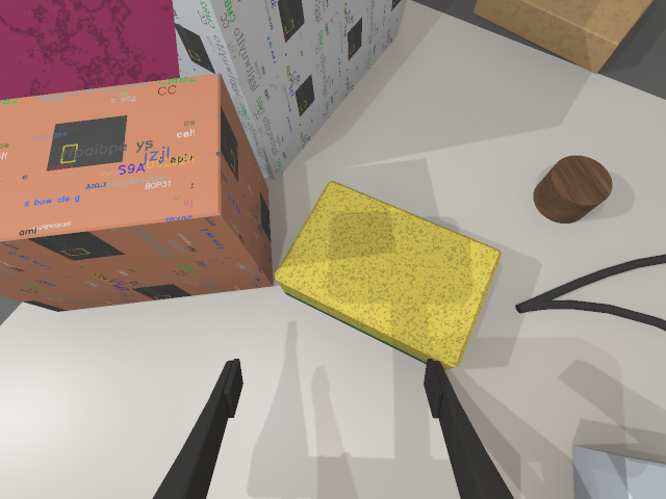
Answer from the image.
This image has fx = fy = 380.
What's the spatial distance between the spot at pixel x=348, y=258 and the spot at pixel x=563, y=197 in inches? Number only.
4.7
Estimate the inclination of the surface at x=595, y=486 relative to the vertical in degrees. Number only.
0
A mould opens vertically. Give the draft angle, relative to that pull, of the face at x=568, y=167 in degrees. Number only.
90
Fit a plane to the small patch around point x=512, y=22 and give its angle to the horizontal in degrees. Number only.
90
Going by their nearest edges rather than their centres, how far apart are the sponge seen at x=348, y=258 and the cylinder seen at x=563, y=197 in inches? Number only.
2.0
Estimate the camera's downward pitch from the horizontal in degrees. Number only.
69
